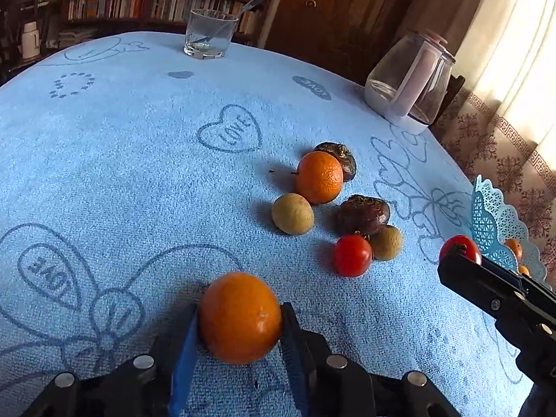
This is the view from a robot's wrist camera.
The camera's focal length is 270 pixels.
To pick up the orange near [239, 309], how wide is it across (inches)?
1.4
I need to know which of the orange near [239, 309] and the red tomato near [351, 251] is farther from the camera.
red tomato
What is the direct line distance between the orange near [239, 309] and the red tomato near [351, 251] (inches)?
3.5
